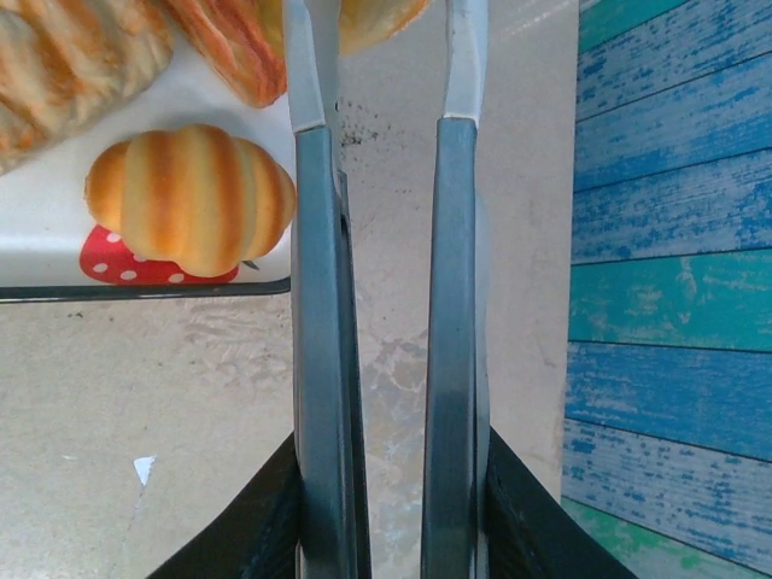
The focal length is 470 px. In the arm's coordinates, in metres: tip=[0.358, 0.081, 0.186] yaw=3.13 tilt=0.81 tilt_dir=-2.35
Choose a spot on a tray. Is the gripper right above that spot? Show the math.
Tray: pixel (57, 256)
Spot straight below the gripper: (393, 447)
Error right in the picture ≈ -0.059 m
Error up in the picture ≈ 0.054 m
Picture right, in the arm's axes = (cos(yaw), sin(yaw)) = (cos(3.13), sin(3.13)) = (-1.000, 0.012)
Picture up, in the arm's axes = (-sin(yaw), cos(yaw)) = (-0.012, -1.000)
Move = error right × picture right + error up × picture up = -0.059 × (-1.000, 0.012) + 0.054 × (-0.012, -1.000) = (0.058, -0.055) m
Target = tip + move = (0.358, 0.081) + (0.058, -0.055) = (0.416, 0.026) m
Length of the move = √(0.058² + (-0.055)²) = 0.080 m
Lined up (within 0.02 m)? 0.080 ≥ 0.02, so no
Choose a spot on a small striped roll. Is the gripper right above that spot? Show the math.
Small striped roll: pixel (194, 198)
Spot straight below the gripper: (393, 447)
Error right in the picture ≈ -0.012 m
Error up in the picture ≈ 0.077 m
Picture right, in the arm's axes = (cos(yaw), sin(yaw)) = (cos(3.13), sin(3.13)) = (-1.000, 0.012)
Picture up, in the arm's axes = (-sin(yaw), cos(yaw)) = (-0.012, -1.000)
Move = error right × picture right + error up × picture up = -0.012 × (-1.000, 0.012) + 0.077 × (-0.012, -1.000) = (0.011, -0.077) m
Target = tip + move = (0.358, 0.081) + (0.011, -0.077) = (0.369, 0.004) m
Length of the move = √(0.011² + (-0.077)²) = 0.078 m
Lined up (within 0.02 m)? 0.078 ≥ 0.02, so no
